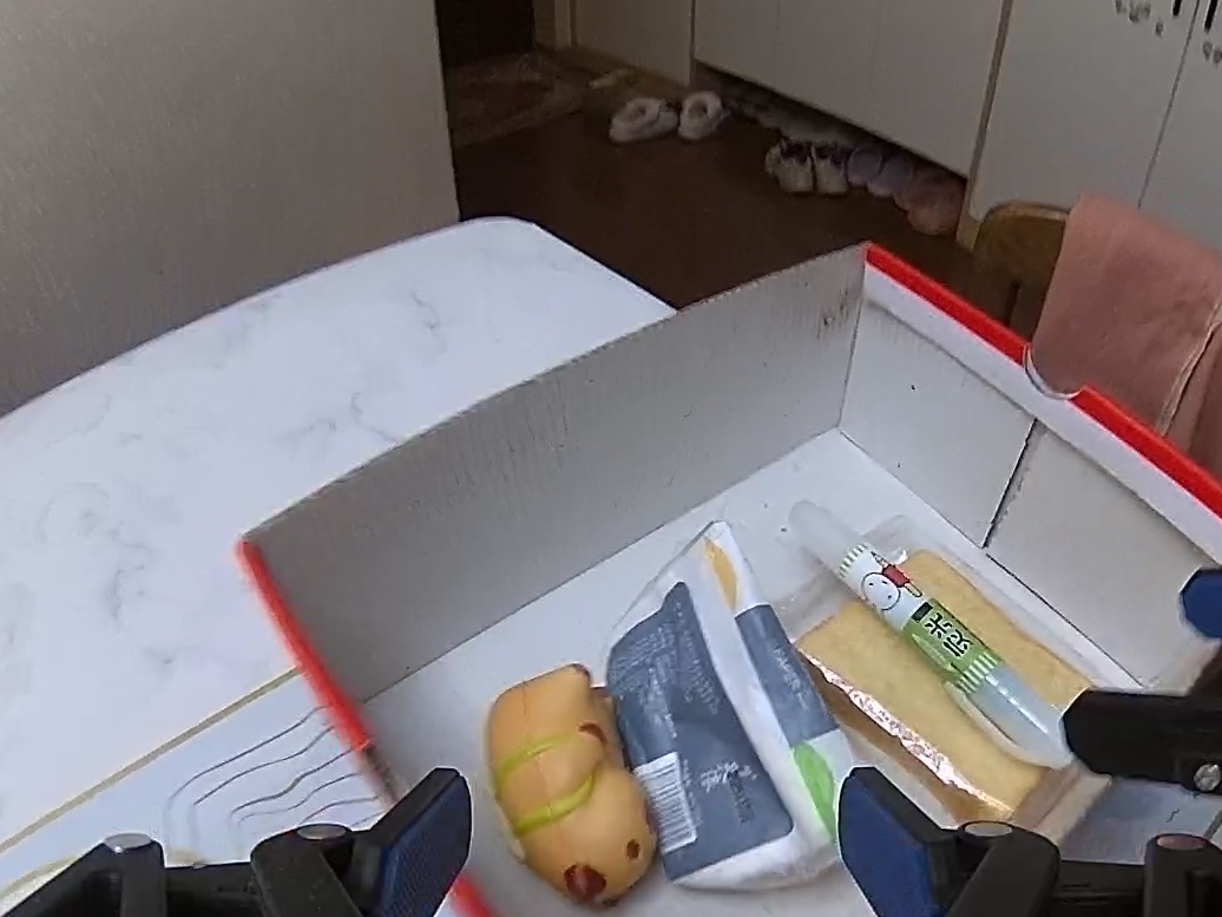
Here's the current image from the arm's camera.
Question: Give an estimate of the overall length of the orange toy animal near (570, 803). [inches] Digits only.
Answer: 3.0

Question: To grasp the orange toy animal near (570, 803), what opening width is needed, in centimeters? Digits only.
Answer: 4.2

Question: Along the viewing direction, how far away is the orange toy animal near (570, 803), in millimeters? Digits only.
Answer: 268

